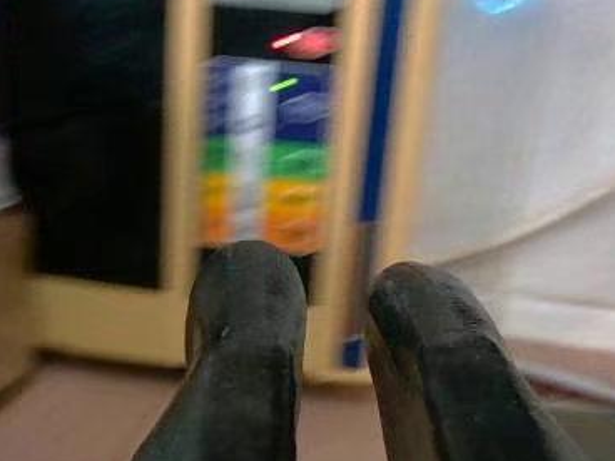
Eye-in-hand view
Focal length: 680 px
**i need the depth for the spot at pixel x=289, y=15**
The spot at pixel x=289, y=15 lies at roughly 13.6 inches from the camera.

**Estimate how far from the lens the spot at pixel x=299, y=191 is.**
The spot at pixel x=299, y=191 sits 14.4 inches from the camera.

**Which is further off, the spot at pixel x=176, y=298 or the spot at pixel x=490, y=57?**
Comparing the spot at pixel x=176, y=298 with the spot at pixel x=490, y=57, the object at greater depth is the spot at pixel x=490, y=57.

